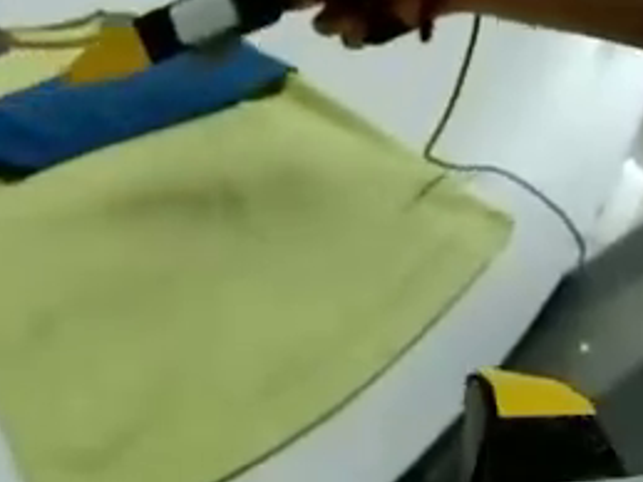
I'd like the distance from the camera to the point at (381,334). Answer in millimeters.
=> 296 millimeters
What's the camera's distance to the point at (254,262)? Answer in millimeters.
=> 303 millimeters
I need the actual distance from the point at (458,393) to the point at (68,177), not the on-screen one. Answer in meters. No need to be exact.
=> 0.27 meters
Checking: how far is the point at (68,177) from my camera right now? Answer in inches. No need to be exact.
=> 12 inches
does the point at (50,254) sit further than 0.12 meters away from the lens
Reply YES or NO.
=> YES
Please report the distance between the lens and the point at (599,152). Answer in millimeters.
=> 599 millimeters
